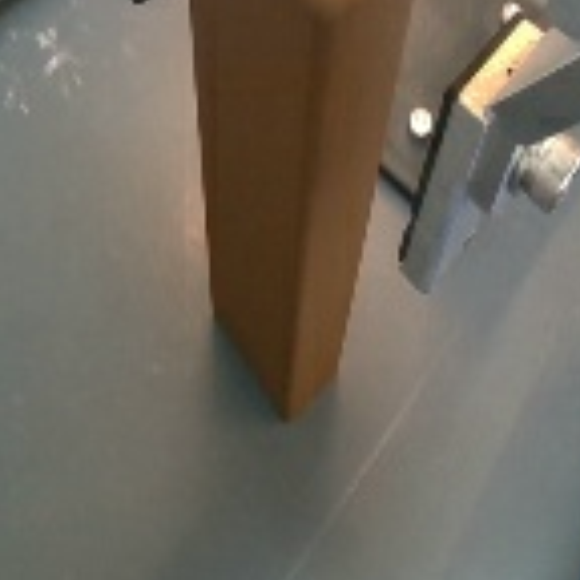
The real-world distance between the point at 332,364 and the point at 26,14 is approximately 215 millimeters.
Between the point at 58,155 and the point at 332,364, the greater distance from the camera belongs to the point at 58,155.
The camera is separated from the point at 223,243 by 208 millimeters.
